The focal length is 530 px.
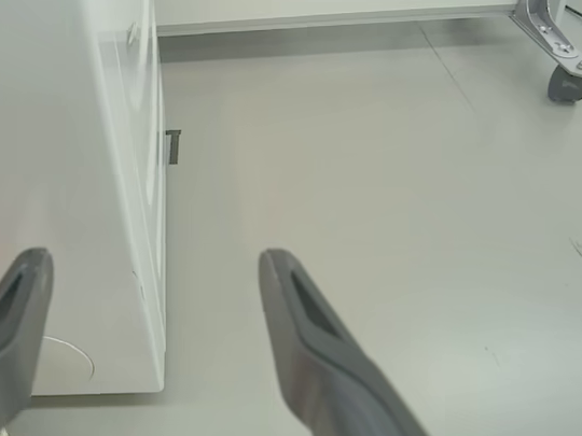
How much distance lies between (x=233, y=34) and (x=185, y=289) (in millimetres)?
553

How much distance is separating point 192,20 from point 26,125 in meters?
0.635

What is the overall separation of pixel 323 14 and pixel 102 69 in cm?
68.2

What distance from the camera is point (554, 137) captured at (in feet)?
2.540

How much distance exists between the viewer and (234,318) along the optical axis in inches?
20.29

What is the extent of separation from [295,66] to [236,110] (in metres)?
0.149

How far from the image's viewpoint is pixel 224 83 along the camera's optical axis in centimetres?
81.7

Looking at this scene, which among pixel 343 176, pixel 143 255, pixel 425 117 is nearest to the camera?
pixel 143 255

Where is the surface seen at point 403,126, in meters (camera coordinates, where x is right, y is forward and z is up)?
(0.141, 0.767, 0.121)

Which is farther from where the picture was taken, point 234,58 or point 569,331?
point 234,58

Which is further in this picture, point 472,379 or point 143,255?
point 472,379

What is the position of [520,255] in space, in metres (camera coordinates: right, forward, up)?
(0.222, 0.616, -0.038)

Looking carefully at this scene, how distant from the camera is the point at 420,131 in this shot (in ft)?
2.491

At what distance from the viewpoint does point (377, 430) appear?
71mm

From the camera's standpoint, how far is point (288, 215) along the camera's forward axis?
0.623m

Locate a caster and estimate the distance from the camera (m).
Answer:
(569,87), 0.812 m

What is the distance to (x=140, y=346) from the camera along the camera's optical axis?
14.45 inches

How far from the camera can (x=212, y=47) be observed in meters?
0.890
